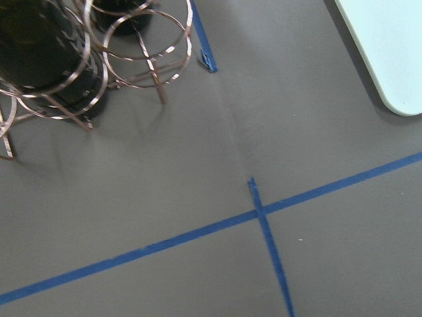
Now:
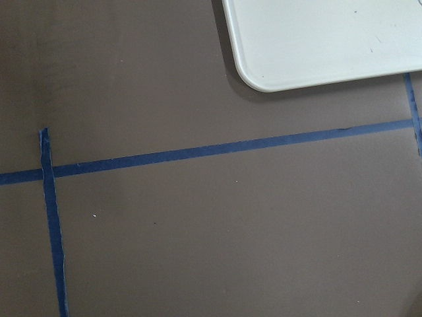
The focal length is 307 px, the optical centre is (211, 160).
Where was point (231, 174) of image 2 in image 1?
[397, 189]
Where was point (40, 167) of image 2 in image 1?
[254, 208]
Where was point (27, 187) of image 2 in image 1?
[249, 225]
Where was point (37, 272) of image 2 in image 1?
[270, 290]
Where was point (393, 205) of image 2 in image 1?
out of view
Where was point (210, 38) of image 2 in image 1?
[355, 81]
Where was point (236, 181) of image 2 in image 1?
[402, 194]
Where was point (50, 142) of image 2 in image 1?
[257, 188]
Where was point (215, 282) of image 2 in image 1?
[404, 280]
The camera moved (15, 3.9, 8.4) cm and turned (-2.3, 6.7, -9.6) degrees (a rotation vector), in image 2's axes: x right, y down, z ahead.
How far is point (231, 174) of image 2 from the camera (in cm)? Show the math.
In image 1: (397, 189)
Lens distortion: small
Without the rotation = (397, 189) rotated by (2.3, -6.7, 9.6) degrees = (345, 201)
Shift in x = 345 − 231 = 114 px
Pixels from centre = 345 − 211 = 134 px
Depth = (focal length × move right − pixels from centre × move ahead) ÷ shift = (307 × 15 − 134 × 8.4) ÷ 114 = (4605 − 1125.6) ÷ 114 = 3479.4 ÷ 114 = 30.5 cm
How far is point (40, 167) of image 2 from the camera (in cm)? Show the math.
In image 1: (254, 208)
Lens distortion: small
Without the rotation = (254, 208) rotated by (2.3, -6.7, 9.6) degrees = (210, 199)
Shift in x = 210 − 40 = 170 px
Pixels from centre = 210 − 211 = -1 px
Depth = (focal length × move right − pixels from centre × move ahead) ÷ shift = (307 × 15 − (-1) × 8.4) ÷ 170 = (4605 − (-8.4)) ÷ 170 = 4613.4 ÷ 170 = 27.1 cm
